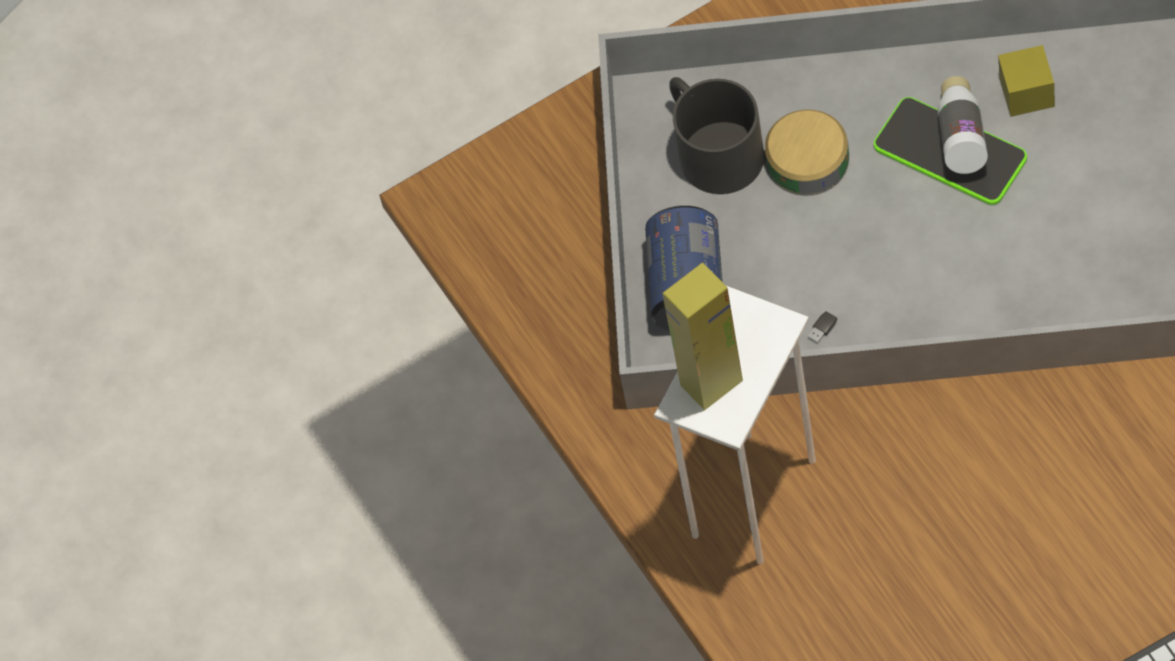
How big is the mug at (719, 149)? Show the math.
Actual size ≈ 11.9 cm
Endpoints: (710, 79), (726, 194)
Size in pixels = sqrt((726 - 710)^2 + (194 - 79)^2) = 116 px
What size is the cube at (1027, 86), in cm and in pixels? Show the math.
Actual size ≈ 6.4 cm
Endpoints: (1019, 50), (1033, 111)
Size in pixels = sqrt((1033 - 1019)^2 + (111 - 50)^2) = 63 px
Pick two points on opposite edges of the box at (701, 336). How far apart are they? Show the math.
Actual size ≈ 5.7 cm
Endpoints: (672, 342), (734, 330)
Size in pixels = sqrt((734 - 672)^2 + (342 - 330)^2) = 63 px
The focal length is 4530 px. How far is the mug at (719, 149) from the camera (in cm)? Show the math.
Distance = focal length * actual size / size in pixels = 4530 * 11.9 / 116 = 464.7 cm
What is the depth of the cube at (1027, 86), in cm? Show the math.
Distance = focal length * actual size / size in pixels = 4530 * 6.4 / 63 = 460.2 cm
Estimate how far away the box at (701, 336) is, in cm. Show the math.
Distance = focal length * actual size / size in pixels = 4530 * 5.7 / 63 = 409.9 cm
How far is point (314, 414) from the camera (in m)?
5.31
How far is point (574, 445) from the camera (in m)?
4.52
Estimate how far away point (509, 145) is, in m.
4.70
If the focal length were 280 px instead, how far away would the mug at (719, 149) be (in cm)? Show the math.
Distance = focal length * actual size / size in pixels = 280 * 11.9 / 116 = 28.7 cm
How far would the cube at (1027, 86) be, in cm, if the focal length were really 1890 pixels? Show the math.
Distance = focal length * actual size / size in pixels = 1890 * 6.4 / 63 = 192.0 cm
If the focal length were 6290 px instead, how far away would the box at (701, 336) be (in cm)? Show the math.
Distance = focal length * actual size / size in pixels = 6290 * 5.7 / 63 = 569.1 cm
